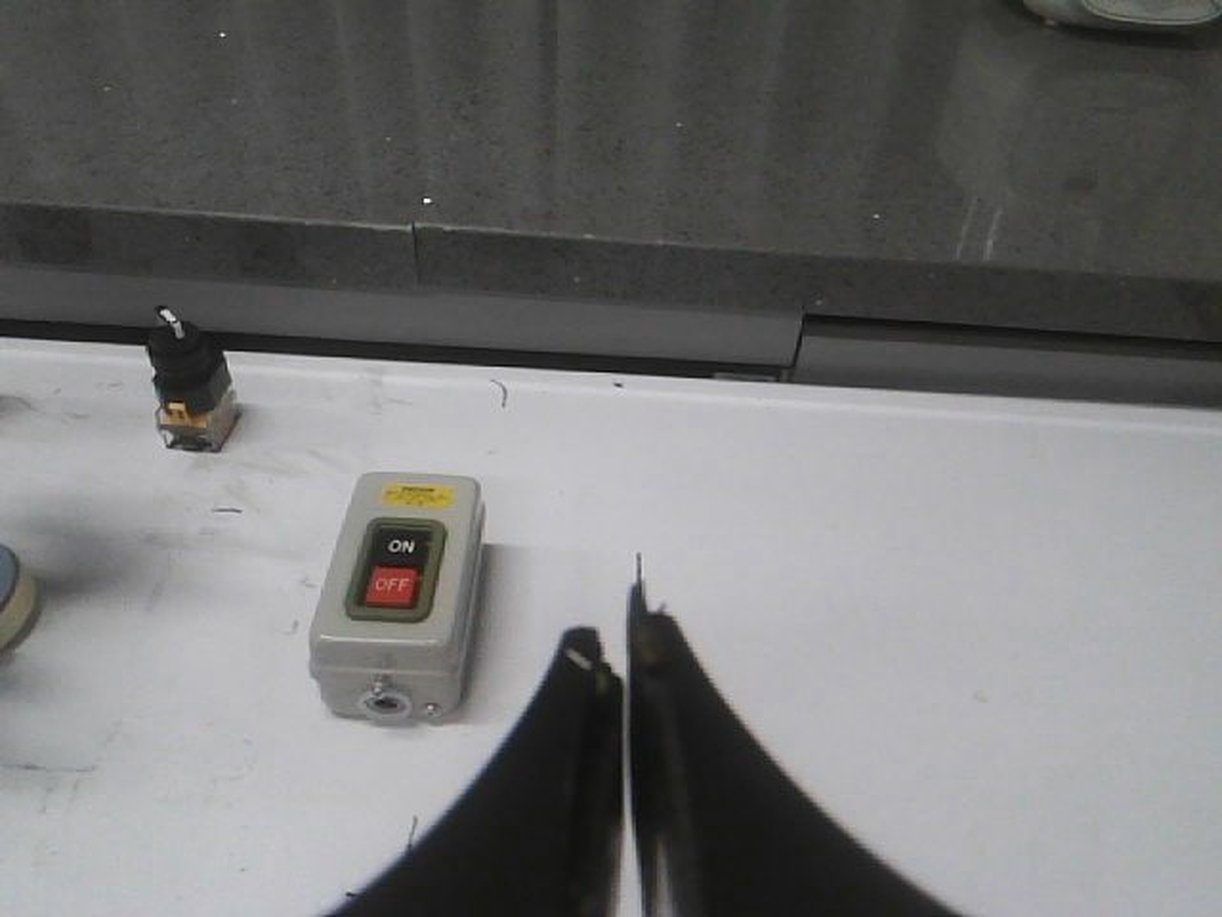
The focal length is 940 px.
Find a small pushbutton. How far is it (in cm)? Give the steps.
Position in the image: (188, 381)
Opposite edges: (185, 322), (201, 449)
Span in the image = √((201 - 185)² + (449 - 322)²) = 128 px
True span ≈ 6.9 cm
Distance from the camera = focal length × true span / span in the image = 940 × 6.9 / 128 = 50.7 cm
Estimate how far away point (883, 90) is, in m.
0.694
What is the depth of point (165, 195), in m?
0.517
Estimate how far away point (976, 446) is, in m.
0.540
